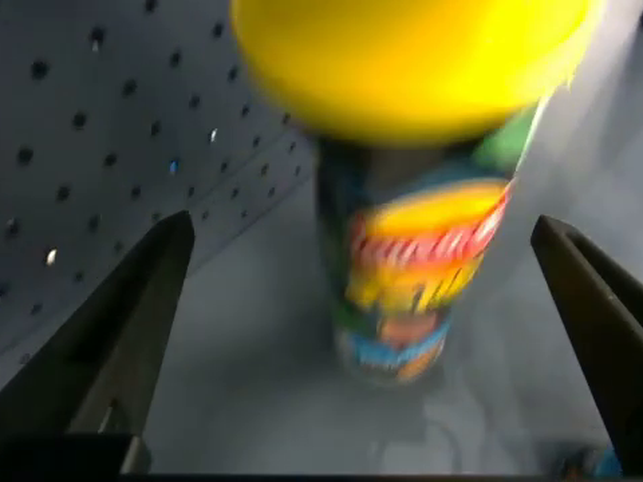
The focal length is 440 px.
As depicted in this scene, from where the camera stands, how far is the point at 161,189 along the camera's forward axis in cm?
26.3

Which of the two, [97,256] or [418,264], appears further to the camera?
[97,256]

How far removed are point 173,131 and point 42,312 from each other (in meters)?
0.129

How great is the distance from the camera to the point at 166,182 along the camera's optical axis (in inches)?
10.34

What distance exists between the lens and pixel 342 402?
247 mm

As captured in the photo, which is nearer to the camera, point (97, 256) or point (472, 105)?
point (472, 105)

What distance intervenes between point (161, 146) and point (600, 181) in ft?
0.946

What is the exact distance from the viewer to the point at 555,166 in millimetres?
311

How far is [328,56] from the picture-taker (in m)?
0.083

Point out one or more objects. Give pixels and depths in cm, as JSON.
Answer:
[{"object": "yellow-lid can", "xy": [421, 255], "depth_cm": 12.5}]

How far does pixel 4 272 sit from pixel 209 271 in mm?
117

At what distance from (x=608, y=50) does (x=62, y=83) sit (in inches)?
16.19

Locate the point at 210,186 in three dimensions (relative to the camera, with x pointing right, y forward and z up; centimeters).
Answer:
(-7.1, 28.5, 3.4)

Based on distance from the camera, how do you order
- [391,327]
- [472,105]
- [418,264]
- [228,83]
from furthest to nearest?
[228,83], [391,327], [418,264], [472,105]

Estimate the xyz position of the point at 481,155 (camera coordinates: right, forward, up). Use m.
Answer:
(0.036, 0.098, 0.019)

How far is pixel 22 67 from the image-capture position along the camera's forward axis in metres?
0.181

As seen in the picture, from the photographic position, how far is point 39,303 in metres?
0.250

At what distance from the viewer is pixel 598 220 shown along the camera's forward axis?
0.925 feet
